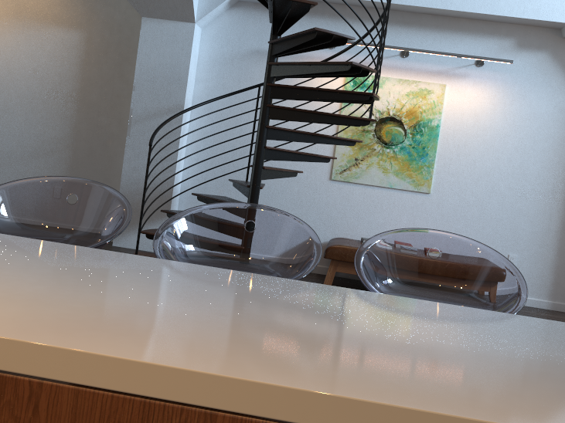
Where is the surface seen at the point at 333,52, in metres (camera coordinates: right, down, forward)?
(0.56, -1.76, 7.53)

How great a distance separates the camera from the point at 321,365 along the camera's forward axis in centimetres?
110

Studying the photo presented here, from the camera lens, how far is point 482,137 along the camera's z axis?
24.3 feet

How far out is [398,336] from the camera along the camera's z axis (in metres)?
1.37

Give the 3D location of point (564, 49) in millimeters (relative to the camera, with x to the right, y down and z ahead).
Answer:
(3009, -1727, 7252)

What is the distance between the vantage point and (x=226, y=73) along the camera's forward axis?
25.2ft

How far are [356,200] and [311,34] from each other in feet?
8.71

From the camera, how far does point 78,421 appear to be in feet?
3.32

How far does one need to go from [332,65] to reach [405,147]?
216 centimetres

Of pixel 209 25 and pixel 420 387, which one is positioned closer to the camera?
pixel 420 387

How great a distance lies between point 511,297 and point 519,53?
5.87 metres

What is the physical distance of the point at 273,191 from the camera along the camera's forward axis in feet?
25.2

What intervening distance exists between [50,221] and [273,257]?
2.64 feet

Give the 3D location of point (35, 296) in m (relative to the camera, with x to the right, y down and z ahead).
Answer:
(-0.46, 0.16, 1.28)

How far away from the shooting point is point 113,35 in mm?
7794

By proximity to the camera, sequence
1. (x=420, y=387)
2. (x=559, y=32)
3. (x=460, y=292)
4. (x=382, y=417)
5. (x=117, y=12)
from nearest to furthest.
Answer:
(x=382, y=417), (x=420, y=387), (x=460, y=292), (x=559, y=32), (x=117, y=12)

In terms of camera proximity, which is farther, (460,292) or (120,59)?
(120,59)

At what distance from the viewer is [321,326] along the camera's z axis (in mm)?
1362

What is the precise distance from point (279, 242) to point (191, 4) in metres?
5.48

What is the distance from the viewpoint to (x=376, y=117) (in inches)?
295

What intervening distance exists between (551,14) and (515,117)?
1111 millimetres

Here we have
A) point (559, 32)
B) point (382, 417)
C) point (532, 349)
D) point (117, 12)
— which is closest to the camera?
point (382, 417)

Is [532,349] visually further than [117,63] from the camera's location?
No
